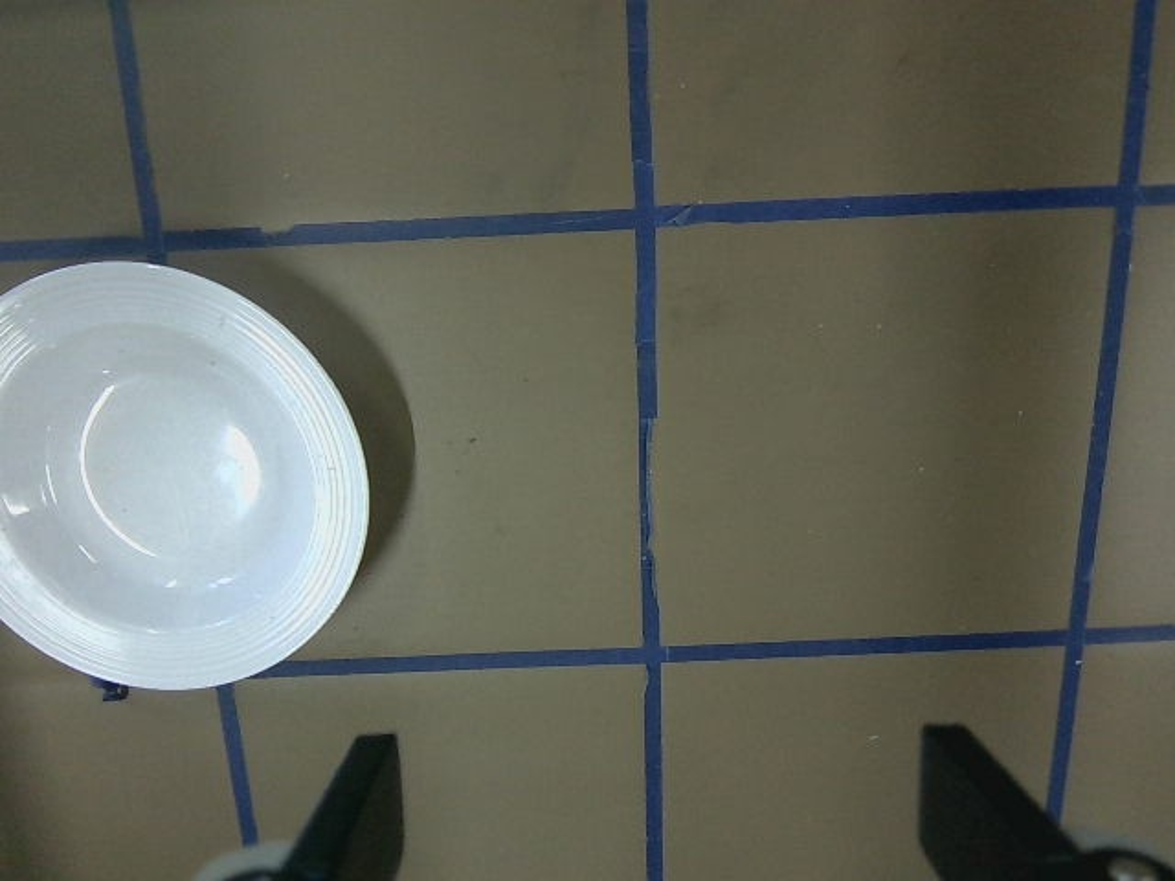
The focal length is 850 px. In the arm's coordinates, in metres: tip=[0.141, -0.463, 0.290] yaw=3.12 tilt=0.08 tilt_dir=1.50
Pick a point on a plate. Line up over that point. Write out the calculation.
Plate: pixel (175, 474)
Where the gripper would land: (616, 444)
Offset right in the image ≈ -0.232 m
Offset up in the image ≈ -0.010 m
Image right, in the arm's axes = (cos(yaw), sin(yaw)) = (cos(3.12), sin(3.12)) = (-1.000, 0.022)
Image up, in the arm's axes = (-sin(yaw), cos(yaw)) = (-0.022, -1.000)
Move = offset right * image right + offset up * image up = -0.232 * (-1.000, 0.022) + (-0.010) * (-0.022, -1.000) = (0.232, 0.005) m
New position = tip + move = (0.141, -0.463) + (0.232, 0.005) = (0.373, -0.458) m
Distance to move = sqrt(0.232^2 + 0.005^2) = 0.232 m
Lined up already (within 0.02 m)? 0.232 >= 0.02, so no
